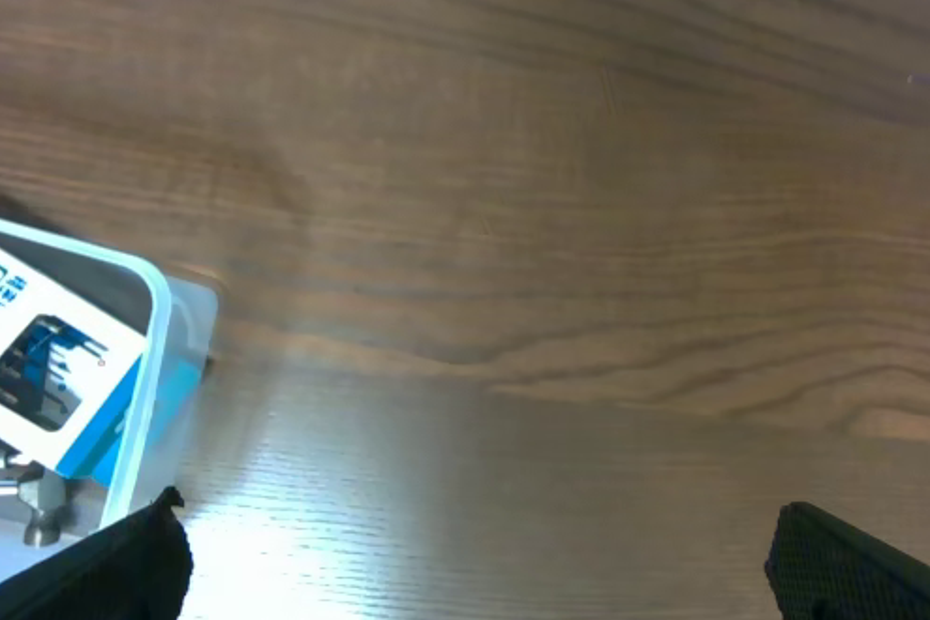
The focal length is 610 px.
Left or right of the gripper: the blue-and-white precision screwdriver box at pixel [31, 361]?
Left.

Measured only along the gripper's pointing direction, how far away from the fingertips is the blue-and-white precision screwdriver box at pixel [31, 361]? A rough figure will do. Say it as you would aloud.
Twenty centimetres.

